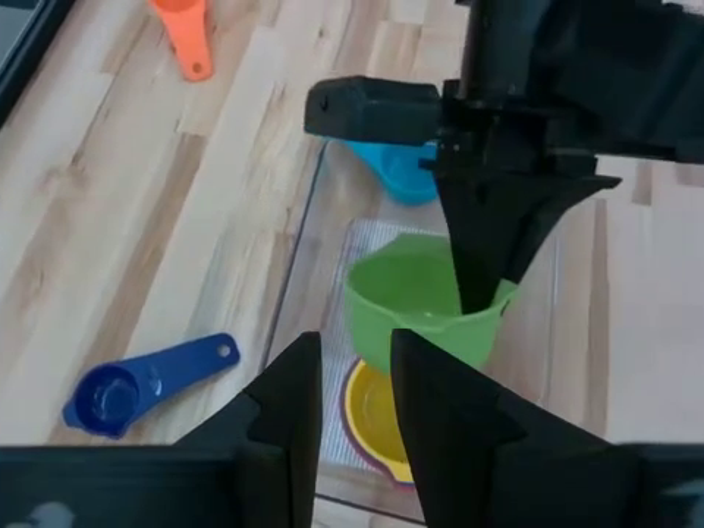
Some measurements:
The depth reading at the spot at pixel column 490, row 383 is 3.1 in.
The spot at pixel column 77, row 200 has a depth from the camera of 17.2 in.
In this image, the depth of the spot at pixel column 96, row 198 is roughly 17.2 in.
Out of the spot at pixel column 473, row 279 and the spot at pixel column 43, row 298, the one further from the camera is the spot at pixel column 43, row 298.
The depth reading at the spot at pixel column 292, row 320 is 15.4 in.
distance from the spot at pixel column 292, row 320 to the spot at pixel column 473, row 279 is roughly 7.8 in
